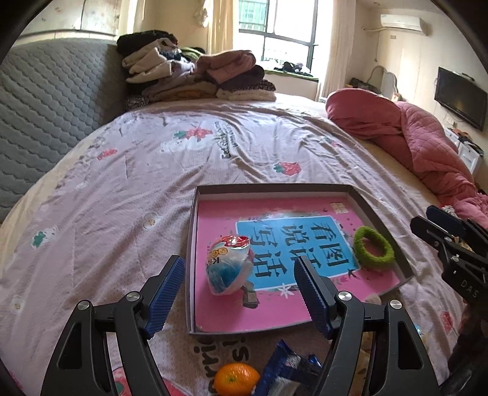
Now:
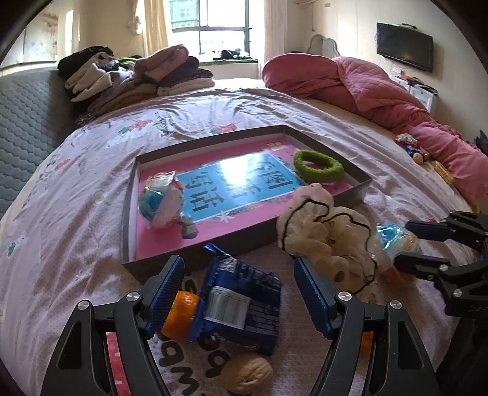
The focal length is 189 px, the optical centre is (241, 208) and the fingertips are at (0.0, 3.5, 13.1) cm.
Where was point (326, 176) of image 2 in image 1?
[379, 264]
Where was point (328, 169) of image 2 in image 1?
[382, 258]
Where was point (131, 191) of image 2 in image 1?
[192, 233]
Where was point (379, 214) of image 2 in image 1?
[407, 306]
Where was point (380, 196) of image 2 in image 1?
[414, 286]
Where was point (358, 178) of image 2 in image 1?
[404, 271]
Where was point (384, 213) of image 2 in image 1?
[412, 306]
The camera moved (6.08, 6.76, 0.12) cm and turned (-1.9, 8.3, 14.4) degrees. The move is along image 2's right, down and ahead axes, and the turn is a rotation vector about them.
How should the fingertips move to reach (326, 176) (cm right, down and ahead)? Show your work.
Same point in image 1: (379, 264)
Lens distortion: too large to triangulate
Estimated depth ≈ 22.9 cm
Right of the camera ≈ 11.3 cm
Down from the camera ≈ -4.3 cm
Offset = (right, down, depth) - fingertips = (11.3, -4.3, 22.9) - (0.0, 3.5, 13.1) = (11.3, -7.8, 9.8) cm
Between the fingers? no
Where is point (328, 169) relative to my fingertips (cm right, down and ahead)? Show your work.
Same point in image 1: (382, 258)
Lens distortion: too large to triangulate
Estimated depth ≈ 23.0 cm
Right of the camera ≈ 11.6 cm
Down from the camera ≈ -5.2 cm
Offset = (right, down, depth) - fingertips = (11.6, -5.2, 23.0) - (0.0, 3.5, 13.1) = (11.6, -8.7, 9.9) cm
Between the fingers? no
